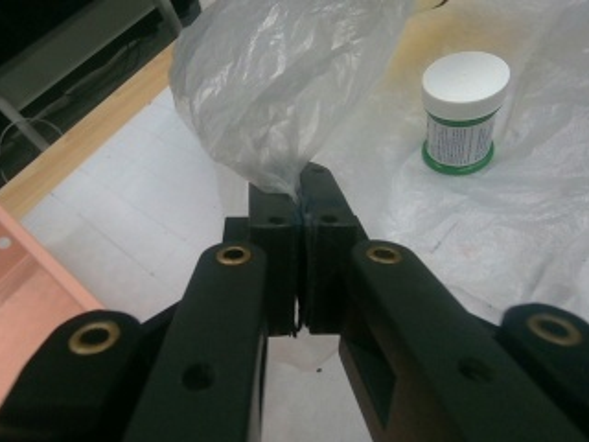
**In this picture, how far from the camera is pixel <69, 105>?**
Its depth is about 173.9 centimeters.

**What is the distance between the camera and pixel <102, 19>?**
148.2 centimeters or so.

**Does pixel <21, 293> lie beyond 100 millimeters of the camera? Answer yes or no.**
yes

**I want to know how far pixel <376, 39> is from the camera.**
Roughly 12.7 centimeters from the viewpoint.

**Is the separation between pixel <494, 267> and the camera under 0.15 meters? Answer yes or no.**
no

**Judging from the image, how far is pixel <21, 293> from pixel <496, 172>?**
Around 31.3 centimeters.

